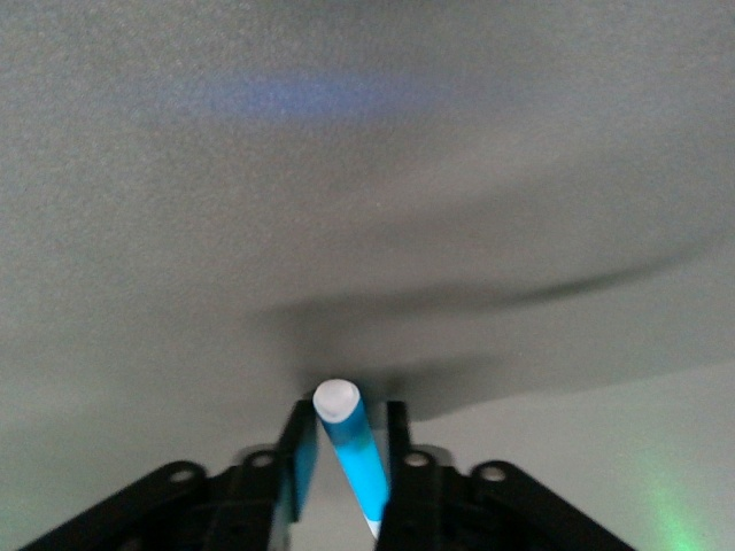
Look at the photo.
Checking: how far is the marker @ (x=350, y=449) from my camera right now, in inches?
Roughly 5.5in from the viewpoint.
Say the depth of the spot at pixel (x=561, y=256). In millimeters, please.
The camera is 104mm from the spot at pixel (x=561, y=256).
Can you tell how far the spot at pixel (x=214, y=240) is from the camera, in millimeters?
The depth is 99mm.
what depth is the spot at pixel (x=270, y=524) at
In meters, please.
That's 0.088m.
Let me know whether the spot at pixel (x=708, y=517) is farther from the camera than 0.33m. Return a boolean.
False
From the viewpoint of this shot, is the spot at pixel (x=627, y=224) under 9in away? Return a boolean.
True
